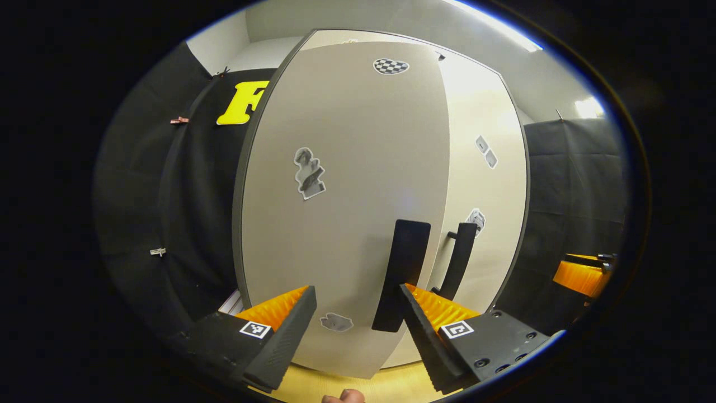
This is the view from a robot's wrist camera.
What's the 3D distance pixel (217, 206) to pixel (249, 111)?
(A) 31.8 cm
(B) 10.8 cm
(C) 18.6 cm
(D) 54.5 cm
D

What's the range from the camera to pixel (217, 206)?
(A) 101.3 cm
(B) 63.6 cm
B

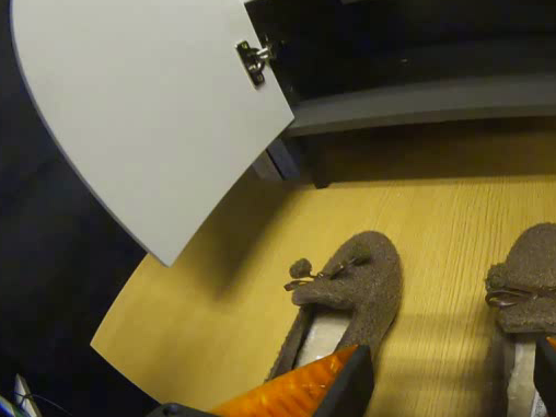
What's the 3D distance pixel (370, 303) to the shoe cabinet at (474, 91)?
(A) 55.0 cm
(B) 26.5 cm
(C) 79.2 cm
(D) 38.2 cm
B

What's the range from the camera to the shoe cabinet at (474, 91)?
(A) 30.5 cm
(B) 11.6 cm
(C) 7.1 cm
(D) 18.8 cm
A

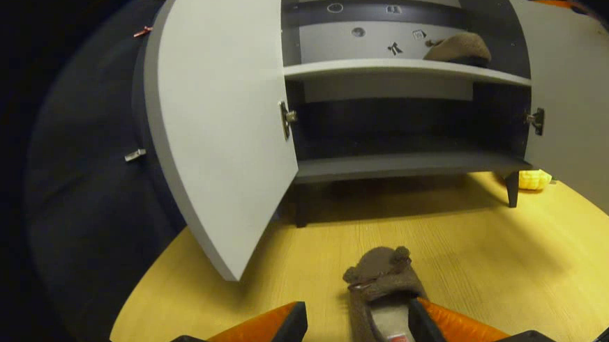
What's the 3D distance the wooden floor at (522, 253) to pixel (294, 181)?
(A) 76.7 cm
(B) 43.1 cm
B

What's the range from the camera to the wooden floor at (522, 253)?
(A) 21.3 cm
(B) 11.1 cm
A

